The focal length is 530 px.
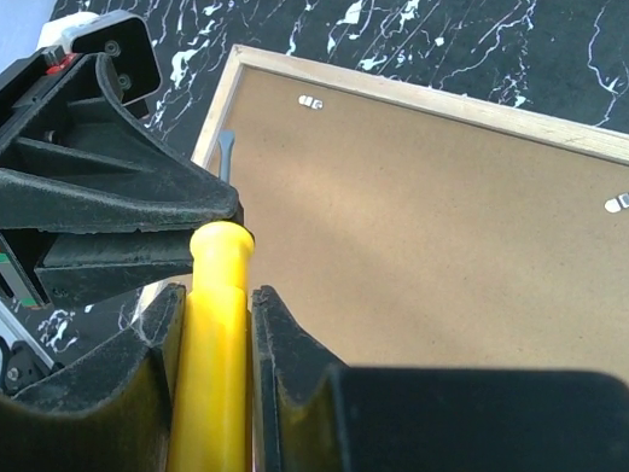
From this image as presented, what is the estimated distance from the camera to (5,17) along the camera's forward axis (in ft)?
2.01

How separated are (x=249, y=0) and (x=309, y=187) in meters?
0.20

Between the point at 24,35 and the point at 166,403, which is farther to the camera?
the point at 24,35

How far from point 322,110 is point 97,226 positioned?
301 mm

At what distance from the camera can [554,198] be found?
0.35 m

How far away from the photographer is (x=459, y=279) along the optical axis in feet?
1.22

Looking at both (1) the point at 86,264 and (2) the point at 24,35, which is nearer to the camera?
(1) the point at 86,264

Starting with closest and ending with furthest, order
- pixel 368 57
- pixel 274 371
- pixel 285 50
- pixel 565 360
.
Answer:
pixel 274 371 < pixel 565 360 < pixel 368 57 < pixel 285 50

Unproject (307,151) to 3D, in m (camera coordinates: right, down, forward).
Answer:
(-0.007, -0.070, 0.434)

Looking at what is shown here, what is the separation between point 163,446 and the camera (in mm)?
104

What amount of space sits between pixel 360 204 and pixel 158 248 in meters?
0.26

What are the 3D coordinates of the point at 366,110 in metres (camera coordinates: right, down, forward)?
(0.039, -0.097, 0.415)

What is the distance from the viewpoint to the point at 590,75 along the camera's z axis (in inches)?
14.13

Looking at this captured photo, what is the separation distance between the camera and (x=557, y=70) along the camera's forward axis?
1.208 ft

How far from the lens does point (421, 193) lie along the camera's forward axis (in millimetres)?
388

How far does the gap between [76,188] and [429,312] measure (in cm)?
27.8

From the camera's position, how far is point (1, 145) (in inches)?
6.25
